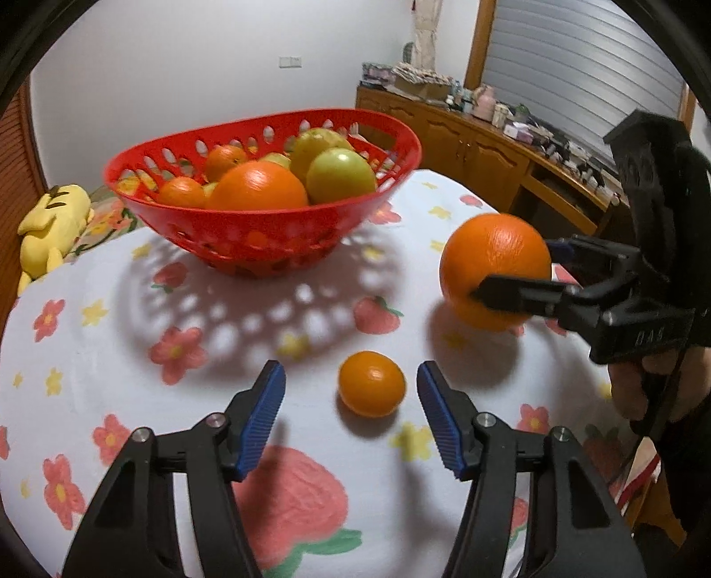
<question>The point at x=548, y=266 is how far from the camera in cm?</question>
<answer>13.4</answer>
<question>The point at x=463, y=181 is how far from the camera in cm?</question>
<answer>136.6</answer>
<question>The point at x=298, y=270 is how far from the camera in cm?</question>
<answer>21.6</answer>
